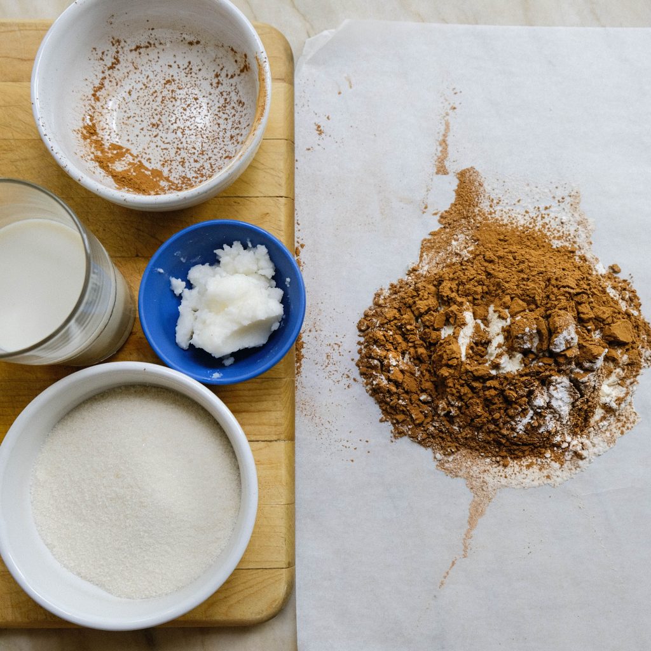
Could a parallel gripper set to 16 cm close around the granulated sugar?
yes
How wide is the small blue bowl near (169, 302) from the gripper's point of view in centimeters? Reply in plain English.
Probably around 9.2 cm.
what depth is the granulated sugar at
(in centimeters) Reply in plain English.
I'd estimate 46.2 cm.
